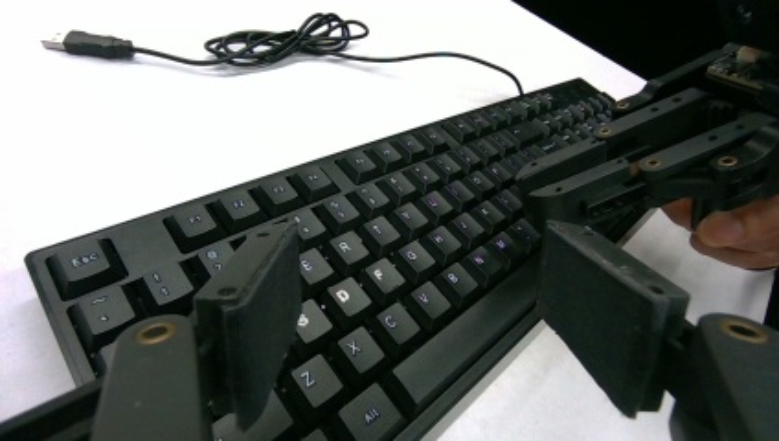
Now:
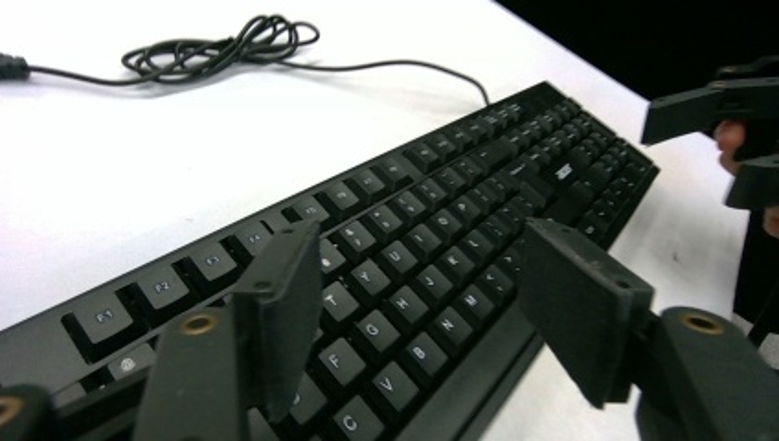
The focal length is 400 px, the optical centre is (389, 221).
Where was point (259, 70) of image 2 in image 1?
[316, 60]
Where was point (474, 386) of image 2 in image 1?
[502, 311]
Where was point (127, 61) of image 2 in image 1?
[209, 46]
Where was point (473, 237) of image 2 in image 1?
[504, 196]
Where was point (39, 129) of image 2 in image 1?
[140, 95]
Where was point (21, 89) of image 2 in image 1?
[125, 65]
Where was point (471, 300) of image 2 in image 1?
[501, 244]
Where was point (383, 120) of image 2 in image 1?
[423, 104]
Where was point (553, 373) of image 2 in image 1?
hidden
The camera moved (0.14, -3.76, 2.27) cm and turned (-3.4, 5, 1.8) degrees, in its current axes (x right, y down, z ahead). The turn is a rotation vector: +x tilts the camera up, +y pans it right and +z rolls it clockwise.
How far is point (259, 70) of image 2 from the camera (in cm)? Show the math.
Match in image 1: (316, 60)
Lens distortion: small
Without the rotation = (316, 60) rotated by (3.4, -5, -1.8) degrees = (271, 31)
Shift in y = 31 − 70 = -39 px
Pixels from centre = 31 − 221 = -190 px
Depth = (focal length × move down − pixels from centre × move ahead) ÷ shift = (400 × (-3.76) − (-190) × 2.27) ÷ (-39) = (-1504 − (-431.3)) ÷ (-39) = -1072.7 ÷ (-39) = 27.5 cm
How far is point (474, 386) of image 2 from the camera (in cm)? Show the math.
Match in image 1: (502, 311)
Lens distortion: small
Without the rotation = (502, 311) rotated by (3.4, -5, -1.8) degrees = (466, 282)
Shift in y = 282 − 386 = -104 px
Pixels from centre = 282 − 221 = 61 px
Depth = (focal length × move down − pixels from centre × move ahead) ÷ shift = (400 × (-3.76) − 61 × 2.27) ÷ (-104) = (-1504 − 138.47) ÷ (-104) = -1642.47 ÷ (-104) = 15.8 cm
